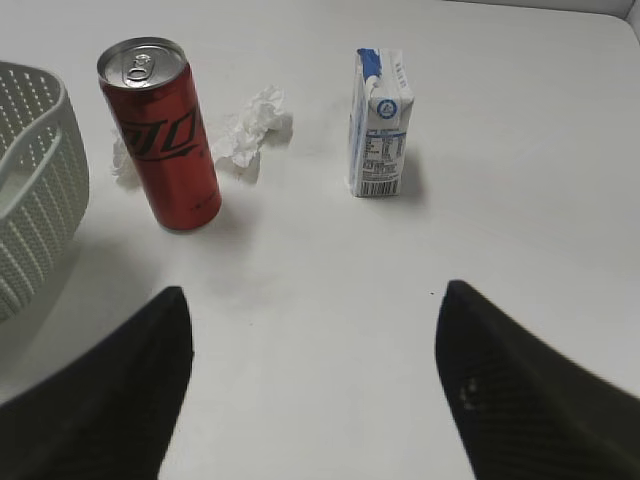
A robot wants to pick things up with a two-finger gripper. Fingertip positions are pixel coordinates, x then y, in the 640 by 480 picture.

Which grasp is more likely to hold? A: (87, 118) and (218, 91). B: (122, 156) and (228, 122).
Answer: A

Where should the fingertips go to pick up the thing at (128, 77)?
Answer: [[93, 115], [211, 89]]

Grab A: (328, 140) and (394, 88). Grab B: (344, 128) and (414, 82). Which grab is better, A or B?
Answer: B

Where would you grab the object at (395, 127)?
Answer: [[343, 107], [416, 103]]

